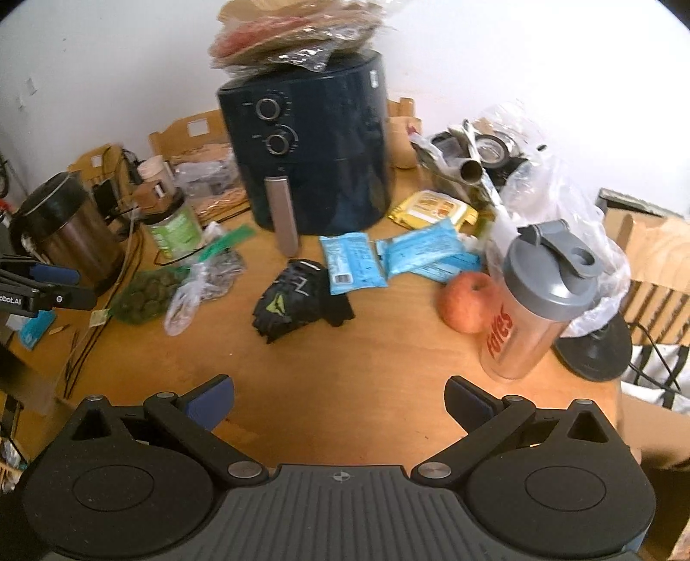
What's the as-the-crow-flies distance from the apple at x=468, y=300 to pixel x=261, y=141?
357 millimetres.
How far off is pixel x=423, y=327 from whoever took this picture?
418 millimetres.
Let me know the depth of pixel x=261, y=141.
419 millimetres.
